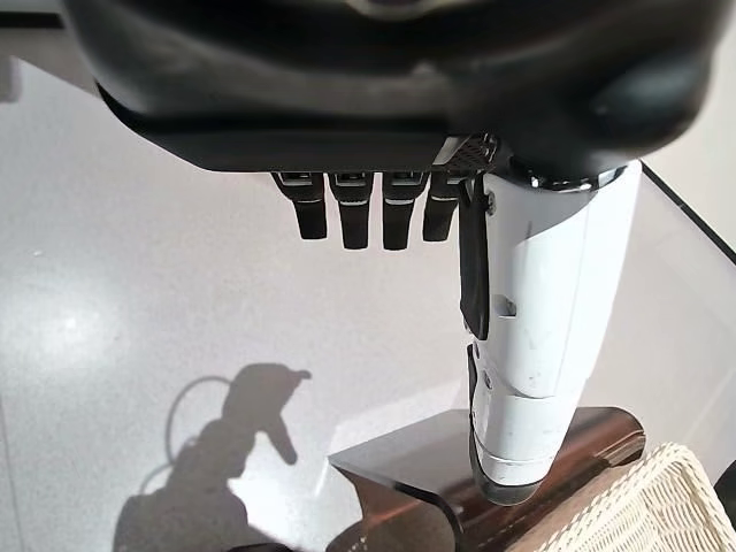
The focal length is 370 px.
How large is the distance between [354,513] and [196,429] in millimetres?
282

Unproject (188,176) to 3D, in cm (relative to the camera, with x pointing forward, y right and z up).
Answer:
(77.1, -38.9, 19.1)

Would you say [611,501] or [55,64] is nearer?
[611,501]

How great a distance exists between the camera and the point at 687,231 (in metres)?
1.41

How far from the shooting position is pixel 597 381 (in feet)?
3.00

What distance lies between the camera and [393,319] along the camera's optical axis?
2.572ft

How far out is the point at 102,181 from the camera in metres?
0.70

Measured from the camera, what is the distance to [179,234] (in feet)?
2.33

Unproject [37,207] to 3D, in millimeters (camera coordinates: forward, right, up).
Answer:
(637, -580, 105)

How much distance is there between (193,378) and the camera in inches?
23.86

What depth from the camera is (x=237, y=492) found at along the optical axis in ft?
1.82

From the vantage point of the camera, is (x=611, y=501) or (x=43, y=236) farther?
(x=43, y=236)

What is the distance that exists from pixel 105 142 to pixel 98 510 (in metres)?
0.64

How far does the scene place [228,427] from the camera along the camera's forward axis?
23.20 inches

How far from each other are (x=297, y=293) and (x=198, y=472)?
33.0 cm

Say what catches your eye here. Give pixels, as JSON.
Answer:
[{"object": "low dark brown box", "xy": [431, 458]}]

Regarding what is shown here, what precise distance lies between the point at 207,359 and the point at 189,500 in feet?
0.67
